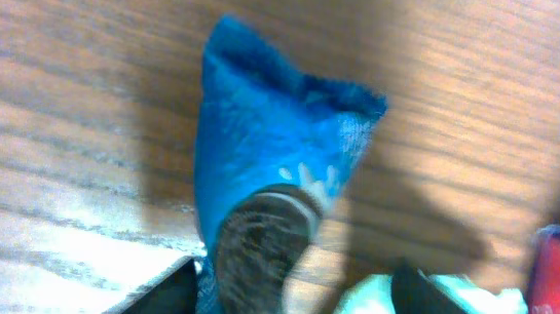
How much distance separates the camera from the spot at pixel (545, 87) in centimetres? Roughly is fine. 15
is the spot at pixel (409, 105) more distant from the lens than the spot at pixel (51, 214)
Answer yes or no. yes
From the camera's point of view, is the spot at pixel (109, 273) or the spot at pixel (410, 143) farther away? spot at pixel (410, 143)
